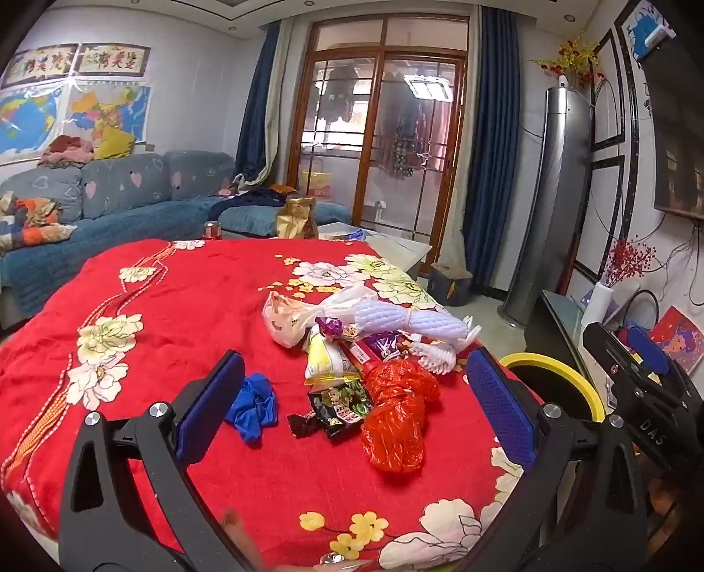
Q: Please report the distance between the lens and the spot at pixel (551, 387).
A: 449 mm.
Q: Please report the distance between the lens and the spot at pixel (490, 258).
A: 1954 mm.
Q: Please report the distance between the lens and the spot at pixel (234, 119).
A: 2677 mm.
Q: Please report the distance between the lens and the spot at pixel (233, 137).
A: 2751 mm.
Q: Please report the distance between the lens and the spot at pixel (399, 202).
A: 2470 mm.
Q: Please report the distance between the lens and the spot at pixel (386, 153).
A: 2388 mm.
